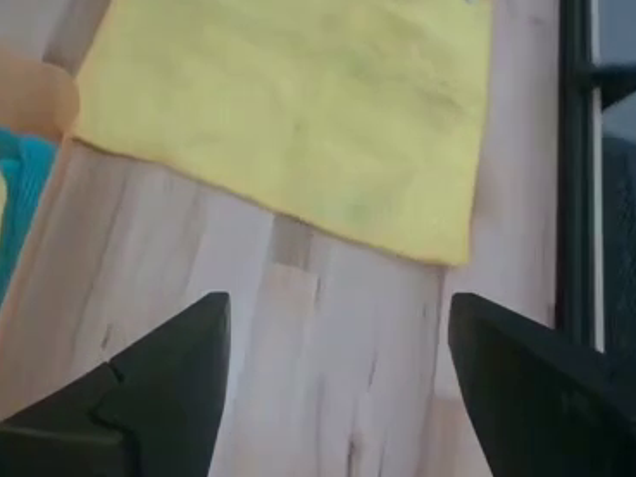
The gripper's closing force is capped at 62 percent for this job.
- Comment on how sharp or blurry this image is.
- The image is somewhat soft and blurry, with little fine detail.
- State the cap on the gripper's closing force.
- 62 percent
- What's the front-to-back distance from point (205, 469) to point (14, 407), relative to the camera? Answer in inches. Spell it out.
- eight inches
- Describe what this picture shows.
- A robot gripper's two dark fingers point toward a yellow cloth lying flat on a light wooden surface, with part of a wooden item and some teal material at the left edge.
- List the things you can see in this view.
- A yellow cloth, a light wooden surface, two dark gripper fingers, a wooden edge with teal material on the left, and a dark bar on the right.
